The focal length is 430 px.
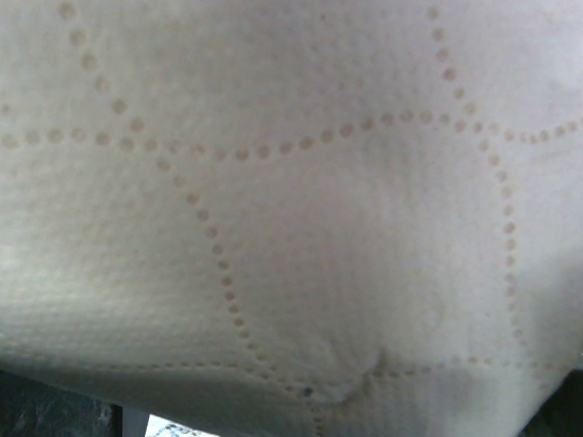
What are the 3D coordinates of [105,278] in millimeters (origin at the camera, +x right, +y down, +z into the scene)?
(-27, 9, 62)

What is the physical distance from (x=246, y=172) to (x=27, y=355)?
43 mm

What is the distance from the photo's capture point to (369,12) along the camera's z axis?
2.42 inches

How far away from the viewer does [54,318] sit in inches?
2.42

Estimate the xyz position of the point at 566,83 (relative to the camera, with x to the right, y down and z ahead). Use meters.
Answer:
(0.042, -0.020, 0.064)

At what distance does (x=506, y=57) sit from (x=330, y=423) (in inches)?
2.52

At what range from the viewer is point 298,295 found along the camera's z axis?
6.4 centimetres

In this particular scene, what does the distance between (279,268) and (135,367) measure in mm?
27

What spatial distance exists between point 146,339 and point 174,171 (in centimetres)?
2.6

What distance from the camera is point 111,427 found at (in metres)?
0.095

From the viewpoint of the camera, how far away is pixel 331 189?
0.205 feet

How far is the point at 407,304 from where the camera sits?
0.063 metres

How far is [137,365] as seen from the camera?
6.5 cm

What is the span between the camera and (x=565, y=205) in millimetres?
64

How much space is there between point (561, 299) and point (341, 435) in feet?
0.135

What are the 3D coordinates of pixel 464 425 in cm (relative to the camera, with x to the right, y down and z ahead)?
(2.7, 3.3, 6.6)

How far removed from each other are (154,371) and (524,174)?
64 mm

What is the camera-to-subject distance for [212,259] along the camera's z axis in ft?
0.205
